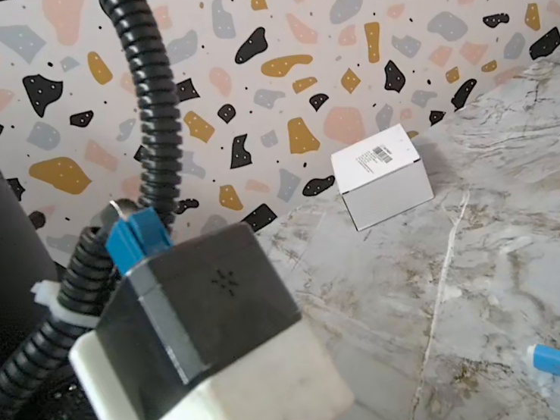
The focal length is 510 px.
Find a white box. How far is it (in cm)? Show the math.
Position in the image: (381, 177)
Edge pixels: (341, 194), (420, 159)
Span in pixels = √((420 - 341)² + (194 - 159)²) = 86 px
Physical span ≈ 8.9 cm
Distance from the camera = focal length · physical span / span in pixels = 510 · 8.9 / 86 = 52.8 cm
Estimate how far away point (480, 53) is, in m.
0.739
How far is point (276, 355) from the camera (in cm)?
10.2
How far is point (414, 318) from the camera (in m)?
0.436
